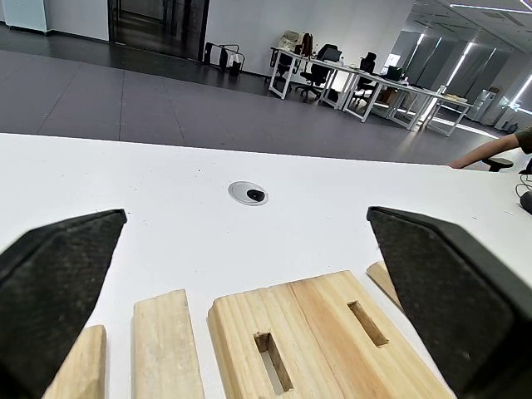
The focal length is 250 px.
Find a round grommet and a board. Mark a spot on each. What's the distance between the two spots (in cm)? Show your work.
Round grommet: pixel (246, 193), depth: about 36.9 cm
Board: pixel (317, 332), depth: about 18.5 cm
Gap in the image plane: about 13.1 cm
Depth gap = 36.9 - 18.5 = 18.4 cm
Distance = sqrt(gap in the image plane^2 + depth gap^2) = sqrt(13.1^2 + 18.4^2) = 22.6 cm
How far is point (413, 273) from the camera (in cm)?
7.1
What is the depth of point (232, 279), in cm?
23.8
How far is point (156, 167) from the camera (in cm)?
36.3
